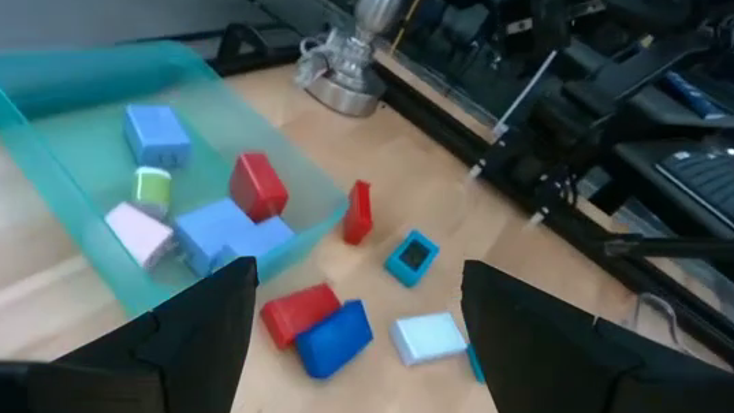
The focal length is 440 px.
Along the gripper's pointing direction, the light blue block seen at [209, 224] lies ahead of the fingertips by 8.6 inches.
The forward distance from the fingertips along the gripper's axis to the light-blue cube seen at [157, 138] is 11.6 inches.
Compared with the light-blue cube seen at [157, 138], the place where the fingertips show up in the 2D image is lower.
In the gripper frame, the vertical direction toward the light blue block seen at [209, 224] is down.
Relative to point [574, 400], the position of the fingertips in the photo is higher.
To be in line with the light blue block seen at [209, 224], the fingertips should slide 3.7 inches to the left.
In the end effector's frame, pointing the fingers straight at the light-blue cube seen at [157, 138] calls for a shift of 6.0 inches to the left and 1.1 inches down.
